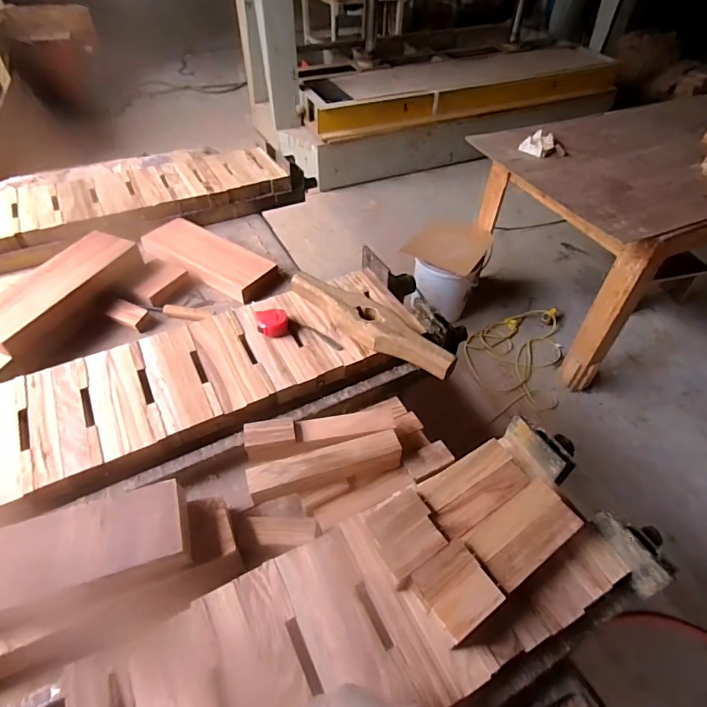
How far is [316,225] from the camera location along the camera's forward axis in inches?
102.91

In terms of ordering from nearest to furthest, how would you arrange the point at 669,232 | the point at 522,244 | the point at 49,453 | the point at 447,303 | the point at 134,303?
the point at 49,453, the point at 134,303, the point at 669,232, the point at 447,303, the point at 522,244

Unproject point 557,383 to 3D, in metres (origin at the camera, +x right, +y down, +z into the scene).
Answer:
(0.913, 0.136, 2.009)

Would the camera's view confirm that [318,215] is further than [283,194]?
Yes

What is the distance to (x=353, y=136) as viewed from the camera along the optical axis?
268.8 cm

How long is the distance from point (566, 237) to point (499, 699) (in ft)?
8.213

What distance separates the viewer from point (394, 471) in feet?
2.532

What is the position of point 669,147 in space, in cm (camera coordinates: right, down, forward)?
(120.5, -78.5, 170.6)

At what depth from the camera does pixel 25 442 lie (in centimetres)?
74.1

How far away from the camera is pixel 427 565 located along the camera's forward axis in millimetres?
574

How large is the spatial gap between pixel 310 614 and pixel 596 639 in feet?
3.764

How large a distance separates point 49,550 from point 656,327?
2451 mm

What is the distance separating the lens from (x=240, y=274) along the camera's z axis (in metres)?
1.156

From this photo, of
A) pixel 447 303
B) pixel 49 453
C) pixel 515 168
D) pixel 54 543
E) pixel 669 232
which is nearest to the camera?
pixel 54 543

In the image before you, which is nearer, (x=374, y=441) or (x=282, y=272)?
(x=374, y=441)

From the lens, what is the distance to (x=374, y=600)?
0.598m

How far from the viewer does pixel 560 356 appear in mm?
2056

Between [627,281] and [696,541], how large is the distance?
0.903 m

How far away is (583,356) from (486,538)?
1371mm

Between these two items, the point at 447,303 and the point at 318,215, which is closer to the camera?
the point at 447,303

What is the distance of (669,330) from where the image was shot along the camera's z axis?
7.088ft

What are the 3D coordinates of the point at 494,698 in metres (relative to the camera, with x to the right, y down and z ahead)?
(0.179, 0.436, 0.566)

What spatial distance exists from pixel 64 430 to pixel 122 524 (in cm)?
23.6
